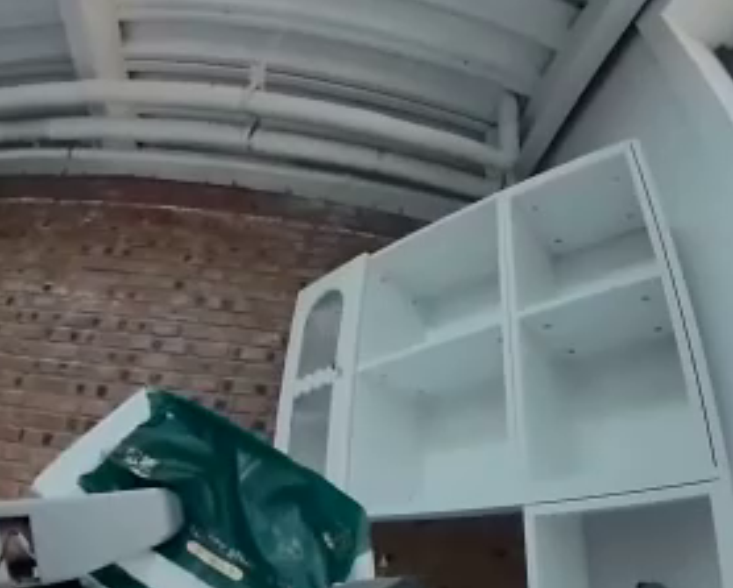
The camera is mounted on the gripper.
Guess how far the spot at (415,225) is from the lens. Reply in plain English.
71 inches.
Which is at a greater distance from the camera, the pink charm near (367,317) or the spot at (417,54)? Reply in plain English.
I'd need a view that shows the pink charm, and this one doesn't.
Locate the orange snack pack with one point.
This image doesn't seem to have an orange snack pack in it.
How far does the camera sit from the spot at (483,225)? Reply in plain English.
That's 35 inches.
distance camera the pack near (230,502)
Reply in plain English.
I'd estimate 7 inches.
